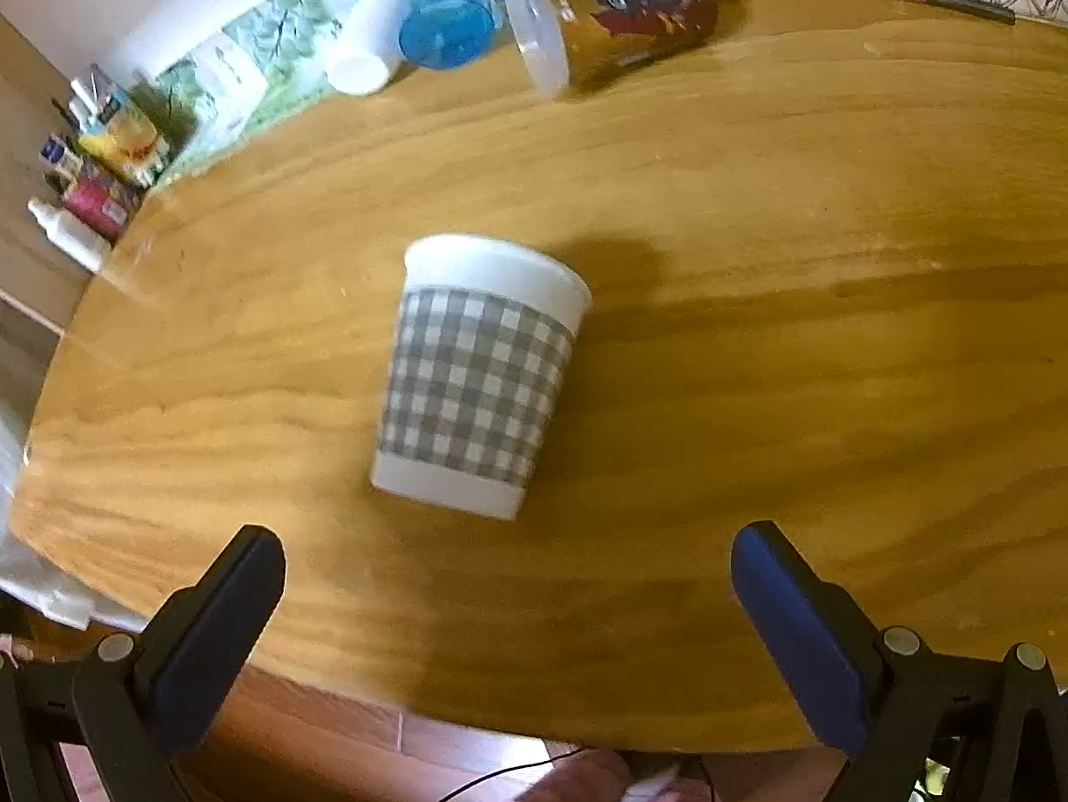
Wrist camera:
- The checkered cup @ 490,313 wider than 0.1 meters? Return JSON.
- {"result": false}
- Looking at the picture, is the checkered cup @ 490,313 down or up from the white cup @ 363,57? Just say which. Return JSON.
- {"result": "down"}
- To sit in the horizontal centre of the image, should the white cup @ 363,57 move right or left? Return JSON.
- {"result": "right"}
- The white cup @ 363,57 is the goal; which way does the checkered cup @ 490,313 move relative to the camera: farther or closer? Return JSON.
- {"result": "farther"}
